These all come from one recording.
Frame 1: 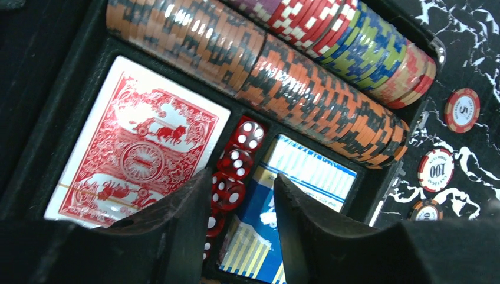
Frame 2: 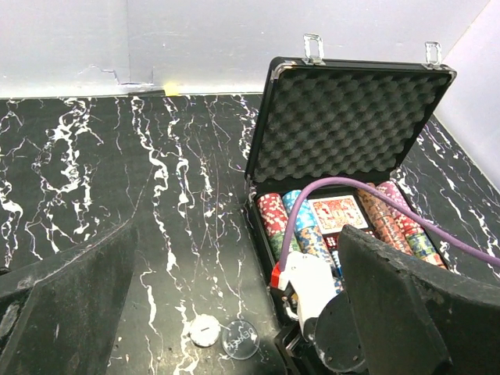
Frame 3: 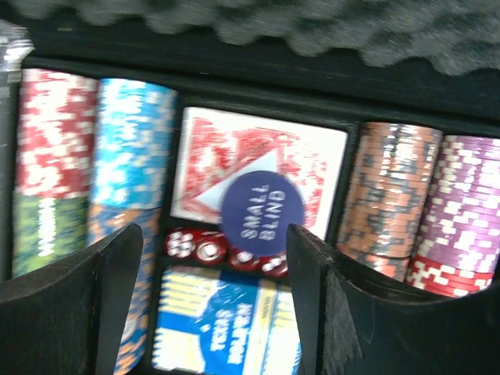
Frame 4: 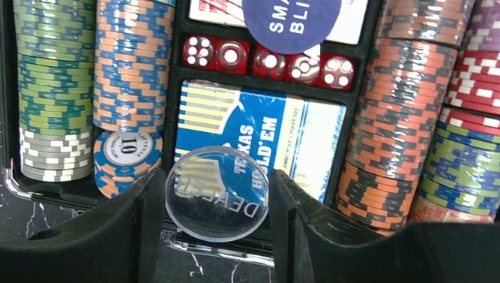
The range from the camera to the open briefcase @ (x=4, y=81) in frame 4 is 17.5 cm.
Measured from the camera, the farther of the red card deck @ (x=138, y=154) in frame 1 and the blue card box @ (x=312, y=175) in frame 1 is the blue card box.
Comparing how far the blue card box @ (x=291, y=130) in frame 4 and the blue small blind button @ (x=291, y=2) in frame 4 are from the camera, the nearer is the blue small blind button.
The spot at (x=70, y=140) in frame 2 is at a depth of 56.1 cm.
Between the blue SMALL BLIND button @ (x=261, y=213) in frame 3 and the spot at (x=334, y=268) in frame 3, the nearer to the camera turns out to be the spot at (x=334, y=268) in frame 3.
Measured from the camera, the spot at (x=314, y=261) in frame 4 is 6.5 cm away.
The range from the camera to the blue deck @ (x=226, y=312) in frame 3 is 20.4 cm.
